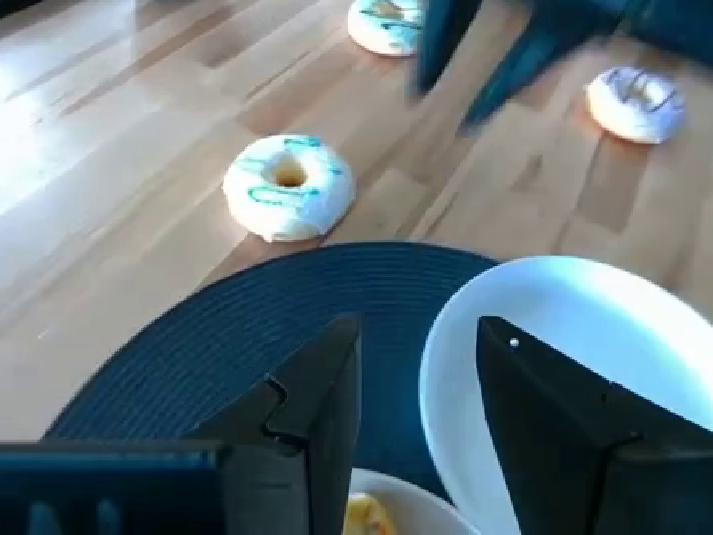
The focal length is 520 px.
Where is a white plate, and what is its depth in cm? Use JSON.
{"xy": [590, 308], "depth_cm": 33.6}
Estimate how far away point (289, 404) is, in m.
0.066
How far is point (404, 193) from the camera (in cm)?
38.6
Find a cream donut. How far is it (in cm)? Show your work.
Location: (287, 185)
Endpoints: (244, 150), (331, 226)
Apparent size = √((331 - 244)² + (226 - 150)²) = 116 px
Physical size ≈ 8.0 cm
Distance = focal length × physical size / apparent size = 520 × 8.0 / 116 = 35.9 cm
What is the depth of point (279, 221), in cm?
32.4
